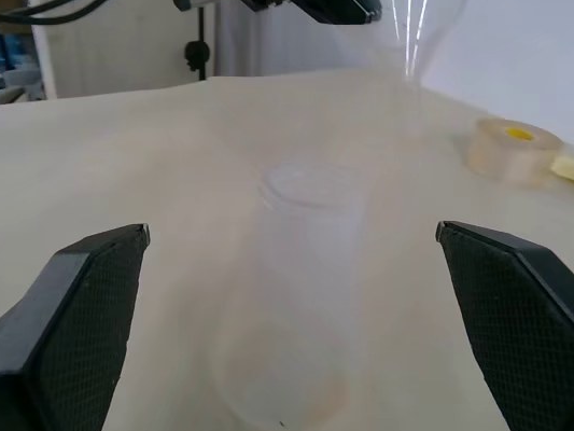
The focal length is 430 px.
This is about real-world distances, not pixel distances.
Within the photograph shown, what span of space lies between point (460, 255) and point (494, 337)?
0.066ft

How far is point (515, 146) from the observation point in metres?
0.485

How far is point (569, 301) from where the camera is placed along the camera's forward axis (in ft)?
0.211

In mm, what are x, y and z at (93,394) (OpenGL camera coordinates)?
(-32, -29, -68)

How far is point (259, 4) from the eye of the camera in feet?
0.877

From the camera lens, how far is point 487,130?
0.511m

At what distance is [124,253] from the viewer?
0.280 feet

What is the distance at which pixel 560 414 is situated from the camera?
63 millimetres

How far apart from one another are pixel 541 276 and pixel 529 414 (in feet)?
0.074

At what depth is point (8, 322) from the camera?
0.194ft

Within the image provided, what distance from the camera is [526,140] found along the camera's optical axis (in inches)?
19.41

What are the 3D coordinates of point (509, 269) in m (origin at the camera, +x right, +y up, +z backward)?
(0.038, -0.009, -0.074)

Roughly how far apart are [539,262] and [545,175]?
0.489 m

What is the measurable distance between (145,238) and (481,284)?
0.242ft

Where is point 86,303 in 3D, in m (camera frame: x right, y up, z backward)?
(-0.032, -0.014, -0.067)

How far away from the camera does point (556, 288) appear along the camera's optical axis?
0.066 metres
